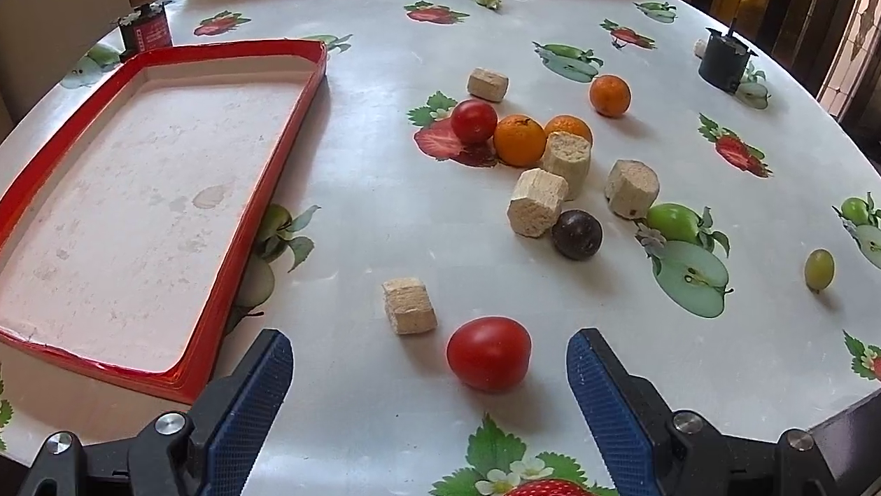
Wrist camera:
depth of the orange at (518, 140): 26 cm
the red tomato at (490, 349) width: 3 cm
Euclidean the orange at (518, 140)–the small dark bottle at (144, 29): 41 cm
